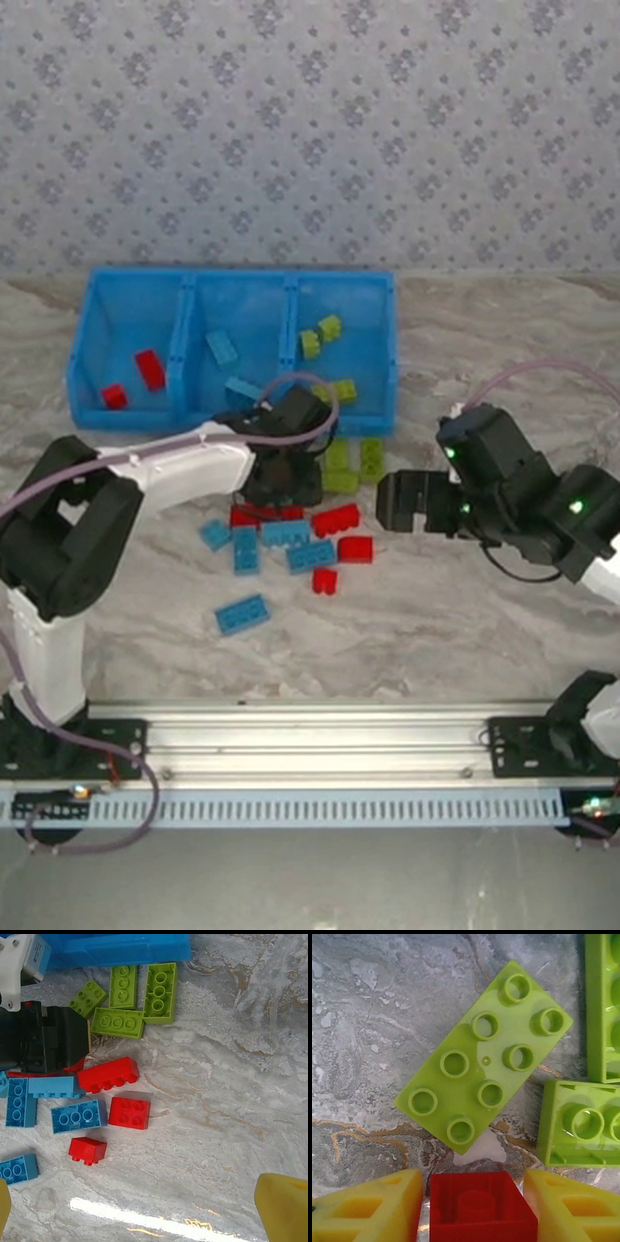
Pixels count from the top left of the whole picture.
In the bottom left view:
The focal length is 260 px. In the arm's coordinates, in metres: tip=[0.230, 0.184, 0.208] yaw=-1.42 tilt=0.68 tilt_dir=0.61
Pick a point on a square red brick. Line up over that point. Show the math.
Square red brick: at (130, 1111)
Where the gripper would land: (193, 1151)
Offset right in the image ≈ -0.063 m
Offset up in the image ≈ 0.044 m
Image right, in the arm's axes = (cos(yaw), sin(yaw)) = (cos(-1.42), sin(-1.42)) = (0.150, -0.989)
Image up, in the arm's axes = (-sin(yaw), cos(yaw)) = (0.989, 0.150)
Move = offset right × image right + offset up × image up = -0.063 × (0.150, -0.989) + 0.044 × (0.989, 0.150) = (0.034, 0.069) m
Target = tip + move = (0.230, 0.184) + (0.034, 0.069) = (0.264, 0.253) m
Distance to move = √(0.034² + 0.069²) = 0.077 m
Lined up to begin with (within 0.02 m)? 0.077 ≥ 0.02, so no
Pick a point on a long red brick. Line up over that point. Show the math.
Long red brick: at (109, 1075)
Where the gripper would land: (193, 1151)
Offset right in the image ≈ -0.081 m
Offset up in the image ≈ 0.084 m
Image right, in the arm's axes = (cos(yaw), sin(yaw)) = (cos(-1.42), sin(-1.42)) = (0.150, -0.989)
Image up, in the arm's axes = (-sin(yaw), cos(yaw)) = (0.989, 0.150)
Move = offset right × image right + offset up × image up = -0.081 × (0.150, -0.989) + 0.084 × (0.989, 0.150) = (0.071, 0.093) m
Target = tip + move = (0.230, 0.184) + (0.071, 0.093) = (0.301, 0.277) m
Distance to move = √(0.071² + 0.093²) = 0.117 m
Lined up to begin with (within 0.02 m)? 0.117 ≥ 0.02, so no
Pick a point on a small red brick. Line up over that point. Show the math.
Small red brick: at (87, 1150)
Where the gripper would land: (193, 1151)
Offset right in the image ≈ -0.109 m
Offset up in the image ≈ 0.003 m
Image right, in the arm's axes = (cos(yaw), sin(yaw)) = (cos(-1.42), sin(-1.42)) = (0.150, -0.989)
Image up, in the arm's axes = (-sin(yaw), cos(yaw)) = (0.989, 0.150)
Move = offset right × image right + offset up × image up = -0.109 × (0.150, -0.989) + 0.003 × (0.989, 0.150) = (-0.013, 0.108) m
Target = tip + move = (0.230, 0.184) + (-0.013, 0.108) = (0.217, 0.292) m
Distance to move = √((-0.013)² + 0.108²) = 0.109 m
Lined up to begin with (within 0.02 m)? 0.109 ≥ 0.02, so no
